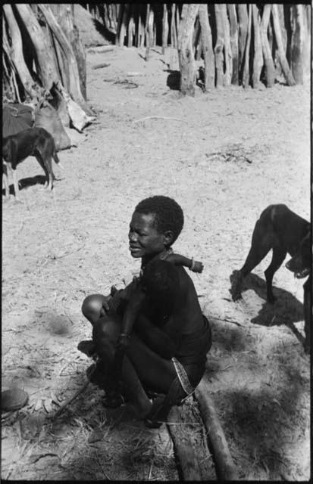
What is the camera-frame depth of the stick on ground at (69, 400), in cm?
286.1
